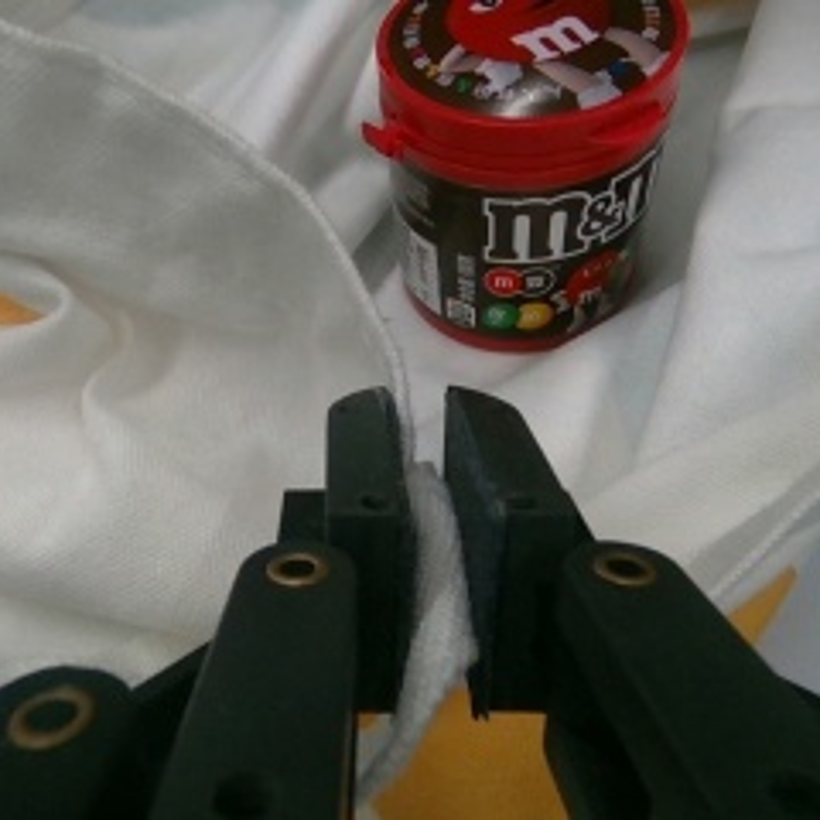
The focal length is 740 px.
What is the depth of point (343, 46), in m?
0.204
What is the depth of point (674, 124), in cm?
23.3
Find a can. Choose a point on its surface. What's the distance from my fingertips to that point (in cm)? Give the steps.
Where the fingertips would meet: pixel (406, 458), depth ≈ 11.4 cm
Can: pixel (531, 83), depth ≈ 14.2 cm
Forward = object depth - fingertip depth = 14.2 - 11.4 = 2.8 cm
Right of the fingertips ≈ 2.6 cm
Down from the fingertips ≈ -7.0 cm
Total distance = √(forward² + right² + down²) = √(2.8² + 2.6² + (-7.0)²) = 8.0 cm
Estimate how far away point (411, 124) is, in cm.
15.1
